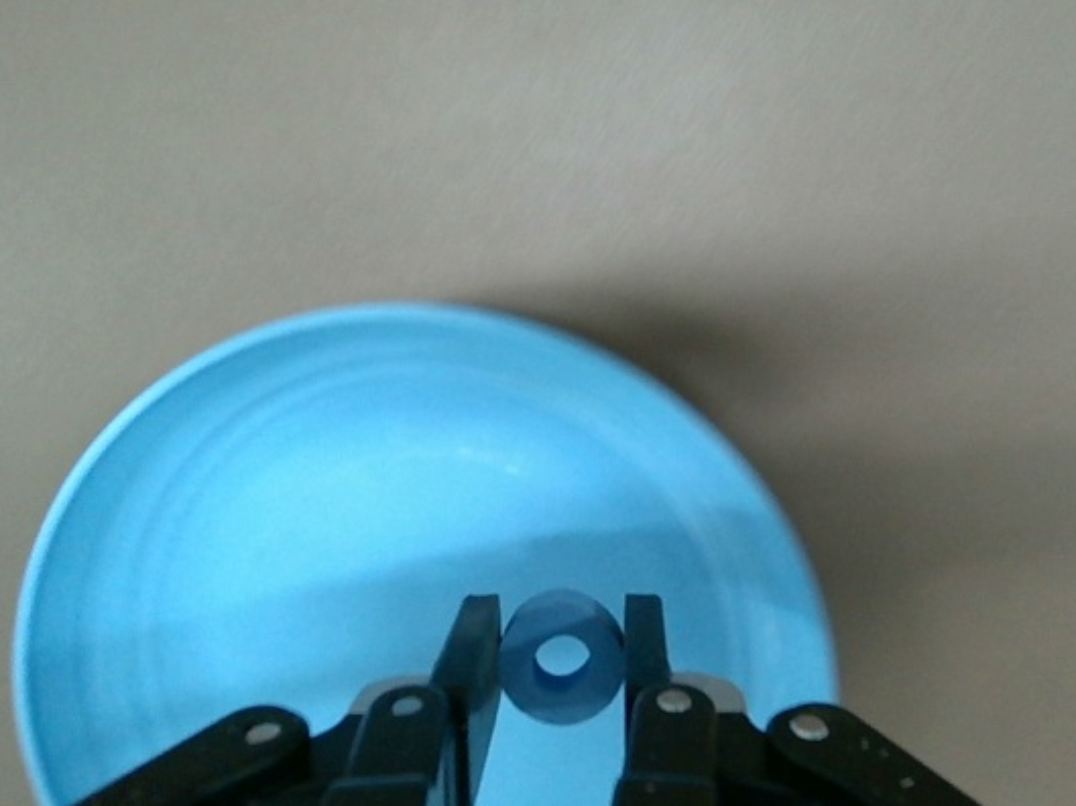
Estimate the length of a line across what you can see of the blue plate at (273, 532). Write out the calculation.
Real size ≈ 17.4 cm
Opposite edges: (24, 582), (761, 487)
Apparent size = √((761 − 24)² + (582 − 487)²) = 743 px
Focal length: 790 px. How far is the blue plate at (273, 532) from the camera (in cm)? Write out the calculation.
Depth = focal length × real size ÷ apparent size = 790 × 17.4 ÷ 743 = 18.5 cm
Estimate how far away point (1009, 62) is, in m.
0.184
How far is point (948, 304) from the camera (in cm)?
19.2
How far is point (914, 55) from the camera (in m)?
0.184
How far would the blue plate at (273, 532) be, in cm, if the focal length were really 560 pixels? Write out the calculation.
Depth = focal length × real size ÷ apparent size = 560 × 17.4 ÷ 743 = 13.1 cm
